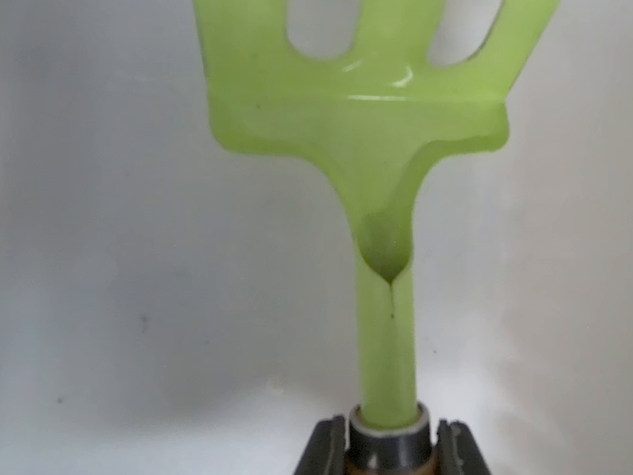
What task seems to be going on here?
The gripper seems to be picking up or holding a green garden hand tool by its handle end.

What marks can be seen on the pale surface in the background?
The pale surface has a few small dark specks on it.

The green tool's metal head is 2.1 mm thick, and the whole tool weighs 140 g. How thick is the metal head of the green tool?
The metal head of the green tool is 2.1 mm thick.

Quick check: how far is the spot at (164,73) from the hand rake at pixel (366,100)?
0.056m

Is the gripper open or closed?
The gripper's jaws look closed around the tool, with a jaw on either side of it.

